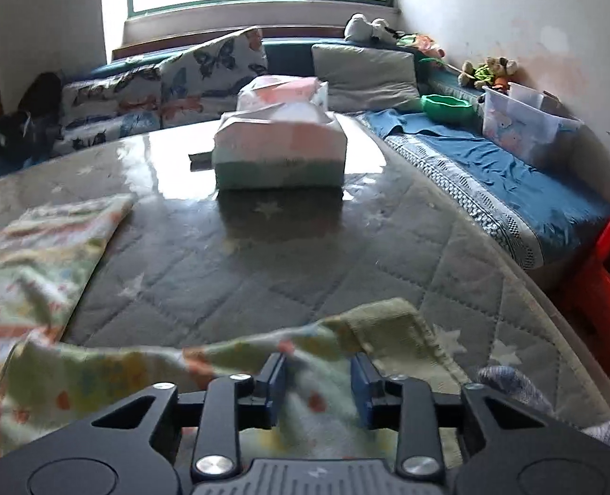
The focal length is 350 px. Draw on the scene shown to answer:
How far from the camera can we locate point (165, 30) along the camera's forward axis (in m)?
1.981

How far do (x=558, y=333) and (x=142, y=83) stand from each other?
6.150 feet

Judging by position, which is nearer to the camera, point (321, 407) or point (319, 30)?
point (321, 407)

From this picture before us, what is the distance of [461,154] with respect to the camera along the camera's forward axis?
1.222 meters

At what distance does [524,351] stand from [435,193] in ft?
0.615

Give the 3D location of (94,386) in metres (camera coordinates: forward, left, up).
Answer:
(0.143, 0.107, -0.067)

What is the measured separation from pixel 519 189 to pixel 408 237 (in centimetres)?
100.3

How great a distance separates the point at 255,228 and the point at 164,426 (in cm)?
20.6

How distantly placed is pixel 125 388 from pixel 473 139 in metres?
1.558

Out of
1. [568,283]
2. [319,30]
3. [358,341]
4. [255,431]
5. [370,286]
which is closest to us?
[255,431]

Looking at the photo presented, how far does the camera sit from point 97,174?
1.225 feet

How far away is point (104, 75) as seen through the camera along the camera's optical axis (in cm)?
151.1

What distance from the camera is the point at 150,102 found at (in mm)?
1540

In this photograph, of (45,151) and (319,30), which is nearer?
(45,151)

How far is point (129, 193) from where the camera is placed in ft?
1.071

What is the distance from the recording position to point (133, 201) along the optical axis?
1.023 ft

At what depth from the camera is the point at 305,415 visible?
0.470 ft

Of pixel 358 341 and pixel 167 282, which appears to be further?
pixel 167 282

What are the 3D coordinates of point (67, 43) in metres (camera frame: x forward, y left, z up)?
(1.395, 1.350, 1.199)

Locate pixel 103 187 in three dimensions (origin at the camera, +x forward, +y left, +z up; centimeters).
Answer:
(34.2, 22.4, 7.1)

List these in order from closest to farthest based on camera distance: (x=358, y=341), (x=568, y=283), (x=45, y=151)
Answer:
(x=358, y=341), (x=568, y=283), (x=45, y=151)

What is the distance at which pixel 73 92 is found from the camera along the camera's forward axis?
142.4 centimetres

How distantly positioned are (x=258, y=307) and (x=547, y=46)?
178.8cm
